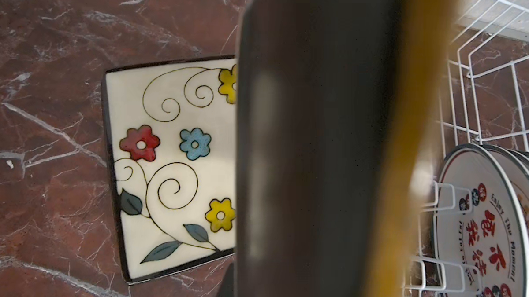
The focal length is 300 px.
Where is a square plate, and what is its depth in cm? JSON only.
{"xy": [169, 105], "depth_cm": 35.1}
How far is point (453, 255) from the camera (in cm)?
36.6
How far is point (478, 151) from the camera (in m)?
0.322
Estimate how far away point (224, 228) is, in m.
0.327
